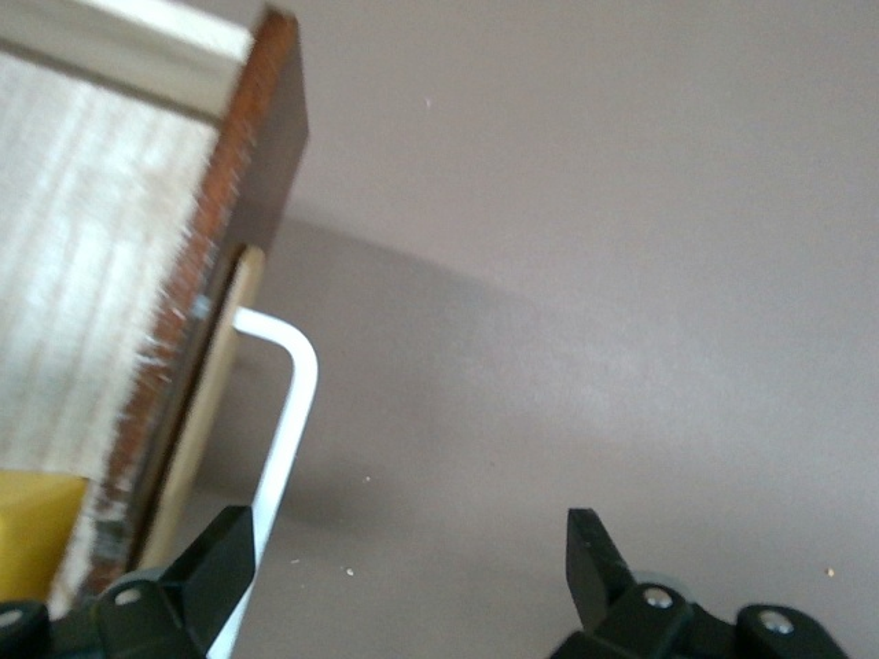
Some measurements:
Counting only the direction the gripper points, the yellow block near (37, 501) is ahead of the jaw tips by 0.009 metres.
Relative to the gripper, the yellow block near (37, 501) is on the left.
